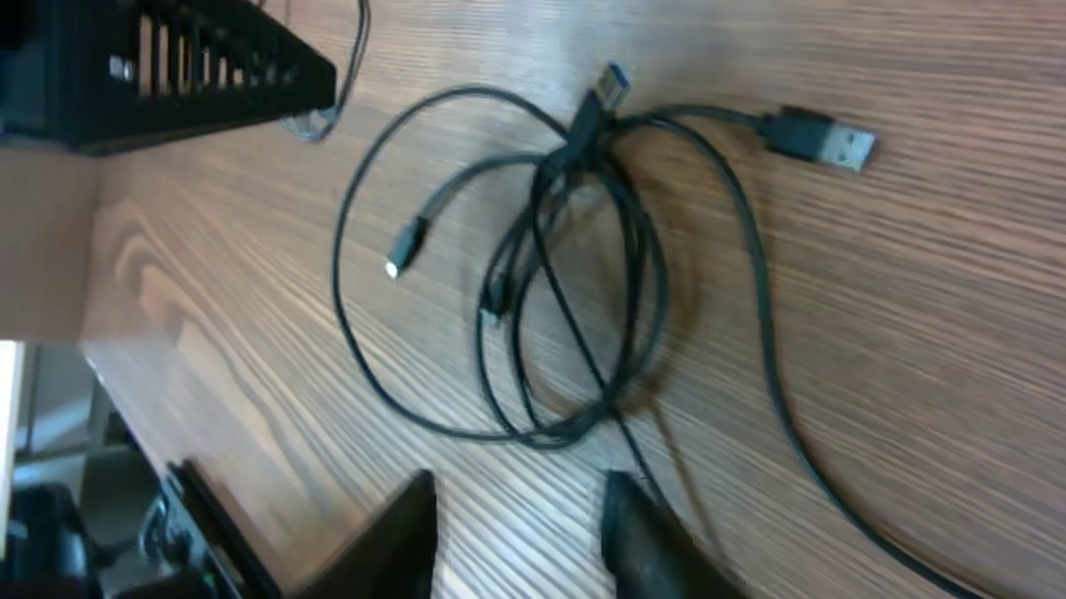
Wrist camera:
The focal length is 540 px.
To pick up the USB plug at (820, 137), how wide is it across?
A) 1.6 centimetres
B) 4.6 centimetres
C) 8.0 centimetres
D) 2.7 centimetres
A)
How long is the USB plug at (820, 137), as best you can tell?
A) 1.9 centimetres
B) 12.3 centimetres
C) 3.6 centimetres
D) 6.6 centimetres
C)
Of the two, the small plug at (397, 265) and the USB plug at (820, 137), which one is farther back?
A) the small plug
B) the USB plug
A)
